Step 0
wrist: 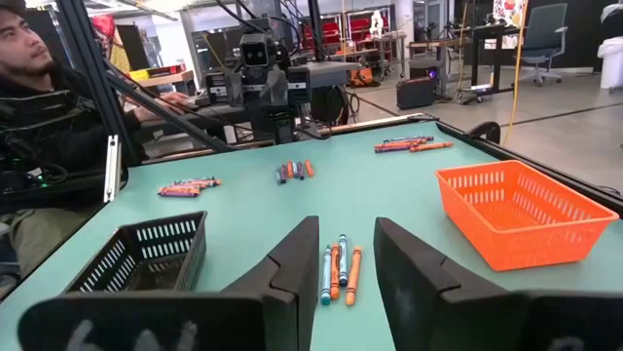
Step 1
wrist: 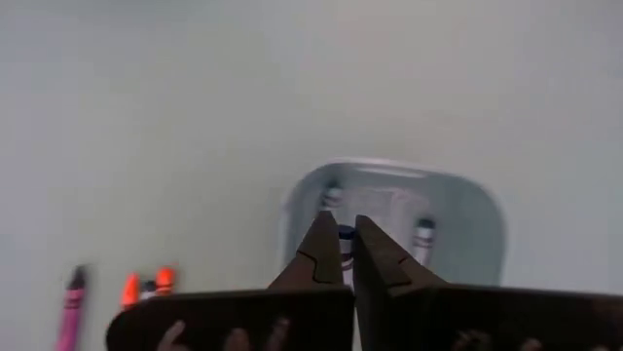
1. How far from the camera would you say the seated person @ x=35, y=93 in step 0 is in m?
0.708 m
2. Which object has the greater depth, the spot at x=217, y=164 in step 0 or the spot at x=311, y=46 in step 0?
The spot at x=311, y=46 in step 0
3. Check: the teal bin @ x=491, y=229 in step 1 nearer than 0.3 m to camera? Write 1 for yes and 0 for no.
1
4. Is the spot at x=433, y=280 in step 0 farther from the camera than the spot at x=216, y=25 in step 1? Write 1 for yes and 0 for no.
0
